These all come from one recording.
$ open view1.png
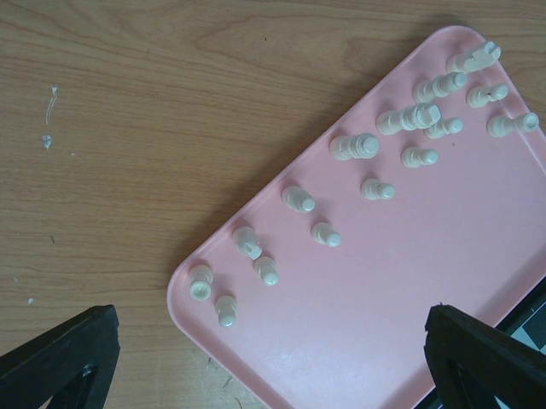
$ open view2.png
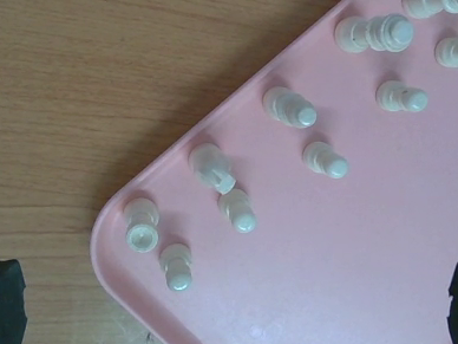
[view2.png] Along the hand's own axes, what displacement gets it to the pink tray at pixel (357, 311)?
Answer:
2.7 inches right; 5.3 inches down; 4.8 inches forward
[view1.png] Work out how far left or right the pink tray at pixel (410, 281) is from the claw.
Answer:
4.5 inches right
